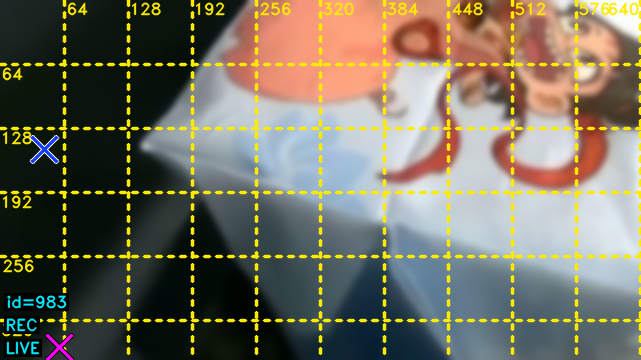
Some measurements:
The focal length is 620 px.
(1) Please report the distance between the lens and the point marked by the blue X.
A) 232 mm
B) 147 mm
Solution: A) 232 mm
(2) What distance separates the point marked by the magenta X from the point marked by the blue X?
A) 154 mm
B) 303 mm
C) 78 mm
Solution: C) 78 mm
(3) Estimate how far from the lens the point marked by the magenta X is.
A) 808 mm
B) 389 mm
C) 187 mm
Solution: C) 187 mm
